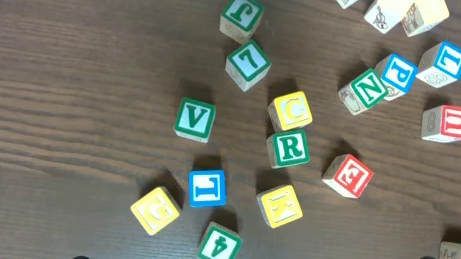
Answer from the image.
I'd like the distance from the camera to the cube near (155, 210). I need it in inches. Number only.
10.7
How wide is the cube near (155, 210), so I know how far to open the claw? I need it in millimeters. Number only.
33
